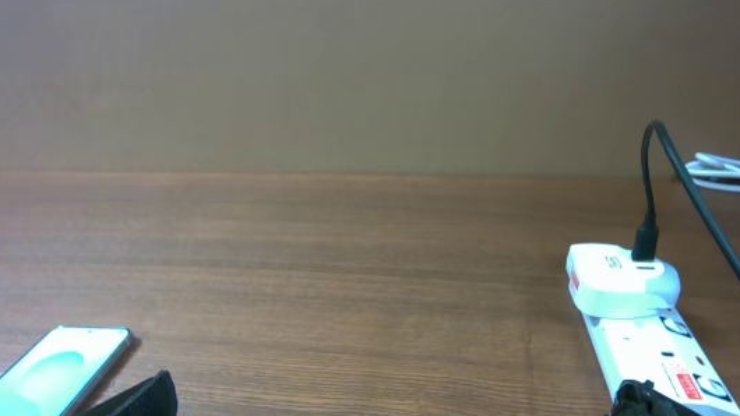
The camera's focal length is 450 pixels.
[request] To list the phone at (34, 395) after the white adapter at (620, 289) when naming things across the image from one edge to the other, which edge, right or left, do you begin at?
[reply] right
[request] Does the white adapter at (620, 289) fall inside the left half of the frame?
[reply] no
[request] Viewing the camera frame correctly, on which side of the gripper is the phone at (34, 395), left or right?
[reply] left
